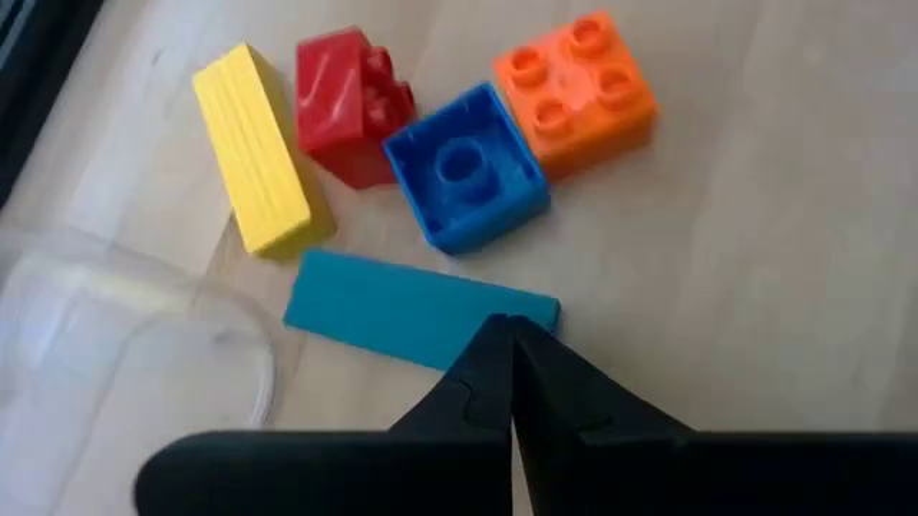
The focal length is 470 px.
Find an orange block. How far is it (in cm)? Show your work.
Location: (577, 88)
Edge pixels: (549, 35), (608, 158)
Apparent span = sqrt((608 - 549)**2 + (158 - 35)**2) = 136 px
Real span ~ 3.5 cm
Distance from the camera = focal length * real span / apparent span = 470 * 3.5 / 136 = 12.1 cm
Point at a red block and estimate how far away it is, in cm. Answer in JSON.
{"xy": [344, 105], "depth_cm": 11.9}
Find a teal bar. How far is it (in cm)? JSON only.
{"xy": [387, 310], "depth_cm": 12.6}
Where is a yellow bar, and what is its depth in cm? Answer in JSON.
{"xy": [257, 151], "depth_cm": 14.3}
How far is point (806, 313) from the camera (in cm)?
10.8
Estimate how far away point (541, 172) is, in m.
0.110
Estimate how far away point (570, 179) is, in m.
0.129
